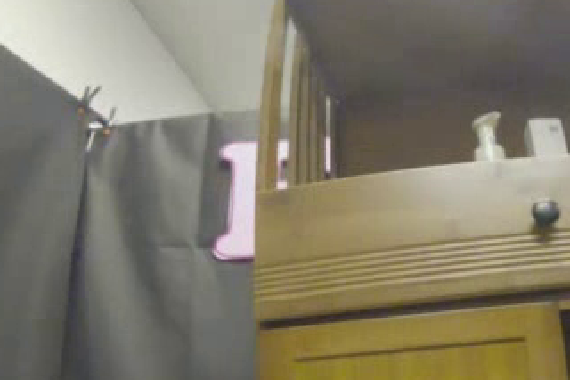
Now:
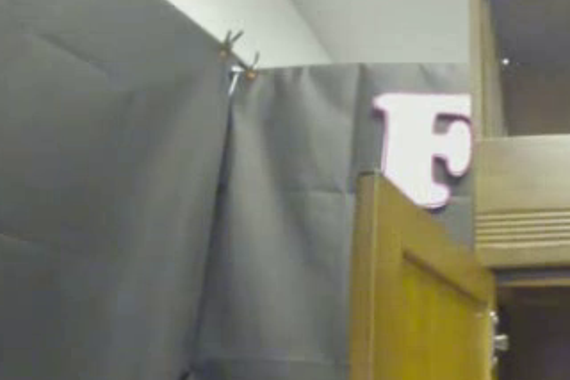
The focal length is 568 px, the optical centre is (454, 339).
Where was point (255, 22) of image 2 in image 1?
[127, 74]
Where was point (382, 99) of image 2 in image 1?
[228, 148]
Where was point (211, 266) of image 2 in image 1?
[70, 326]
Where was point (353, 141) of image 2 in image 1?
[202, 194]
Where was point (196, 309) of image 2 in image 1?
[58, 370]
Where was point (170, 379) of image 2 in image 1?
out of view
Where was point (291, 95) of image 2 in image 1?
[142, 150]
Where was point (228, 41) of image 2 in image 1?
[86, 98]
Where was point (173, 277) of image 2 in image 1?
[33, 339]
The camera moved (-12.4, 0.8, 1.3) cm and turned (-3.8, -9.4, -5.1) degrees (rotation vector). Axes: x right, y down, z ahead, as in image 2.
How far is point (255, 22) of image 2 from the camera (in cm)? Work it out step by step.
In image 1: (127, 74)
Lens distortion: too large to triangulate
Depth ≈ 204.9 cm
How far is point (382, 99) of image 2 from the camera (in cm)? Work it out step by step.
In image 1: (228, 148)
Lens distortion: too large to triangulate
Depth ≈ 129.5 cm
